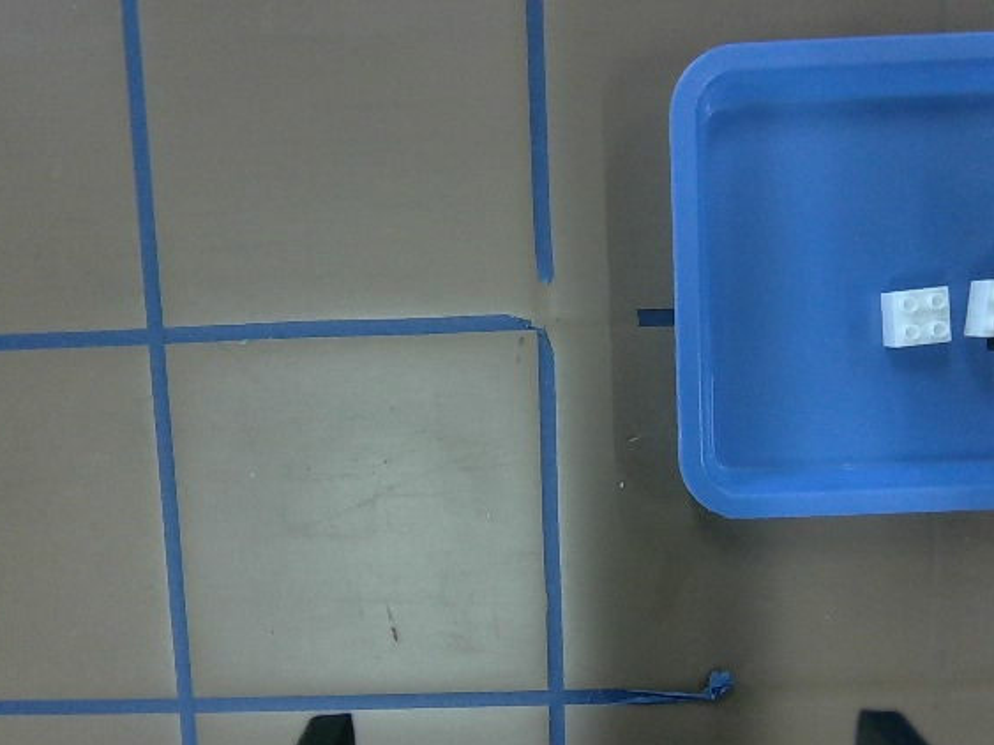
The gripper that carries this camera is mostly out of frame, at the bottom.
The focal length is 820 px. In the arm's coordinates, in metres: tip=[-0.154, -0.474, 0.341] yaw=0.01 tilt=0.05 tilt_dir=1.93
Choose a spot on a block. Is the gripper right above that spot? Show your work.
Block: at (917, 313)
Spot straight below the gripper: (580, 480)
Error right in the image ≈ 0.196 m
Error up in the image ≈ 0.096 m
Image right, in the arm's axes = (cos(yaw), sin(yaw)) = (cos(0.01), sin(0.01)) = (1.000, 0.010)
Image up, in the arm's axes = (-sin(yaw), cos(yaw)) = (-0.010, 1.000)
Move = error right * image right + error up * image up = 0.196 * (1.000, 0.010) + 0.096 * (-0.010, 1.000) = (0.195, 0.098) m
Target = tip + move = (-0.154, -0.474) + (0.195, 0.098) = (0.041, -0.376) m
Length of the move = sqrt(0.195^2 + 0.098^2) = 0.218 m
Lined up (within 0.02 m)? 0.218 >= 0.02, so no
